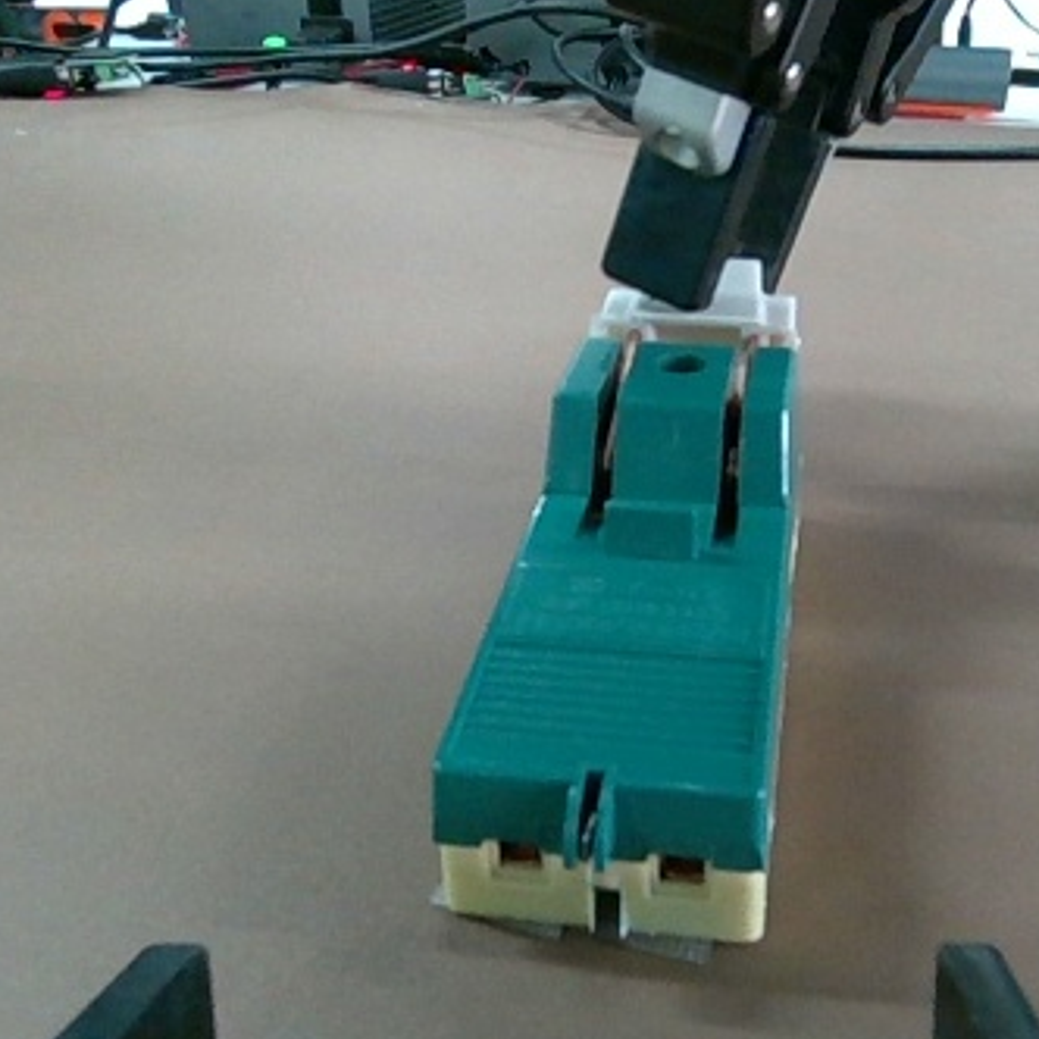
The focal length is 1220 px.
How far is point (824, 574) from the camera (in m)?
0.25
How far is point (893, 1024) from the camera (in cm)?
15.5
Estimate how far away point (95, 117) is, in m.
0.60
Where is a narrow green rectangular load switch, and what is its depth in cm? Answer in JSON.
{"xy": [608, 762], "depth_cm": 15.6}
